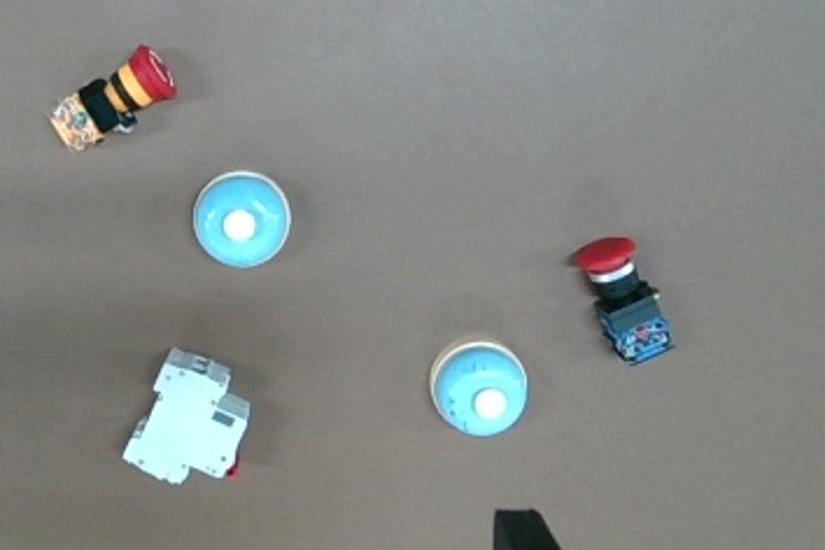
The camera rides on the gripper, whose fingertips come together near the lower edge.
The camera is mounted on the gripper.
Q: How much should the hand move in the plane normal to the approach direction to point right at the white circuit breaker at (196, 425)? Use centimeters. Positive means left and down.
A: 4.4, 13.4
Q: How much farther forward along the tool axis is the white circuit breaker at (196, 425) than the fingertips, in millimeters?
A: 410
